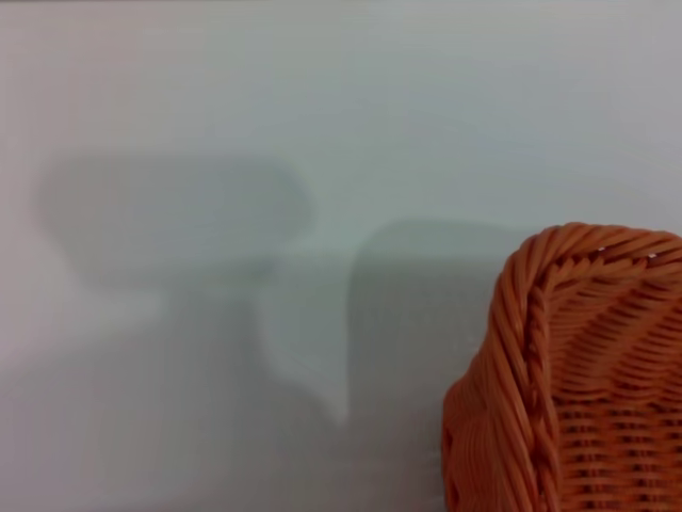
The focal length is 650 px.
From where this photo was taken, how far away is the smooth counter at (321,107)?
It's 30.3 centimeters away.
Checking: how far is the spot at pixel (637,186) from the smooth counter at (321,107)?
Close to 15.9 centimeters.
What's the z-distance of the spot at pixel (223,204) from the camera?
Around 27.7 centimeters.
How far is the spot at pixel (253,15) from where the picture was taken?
Close to 31.4 centimeters.
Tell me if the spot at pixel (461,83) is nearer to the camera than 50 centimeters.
Yes.
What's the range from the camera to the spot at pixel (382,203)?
The camera is 29.1 centimeters from the spot at pixel (382,203).
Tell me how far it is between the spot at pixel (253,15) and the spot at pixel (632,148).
Estimated: 19.8 centimeters.
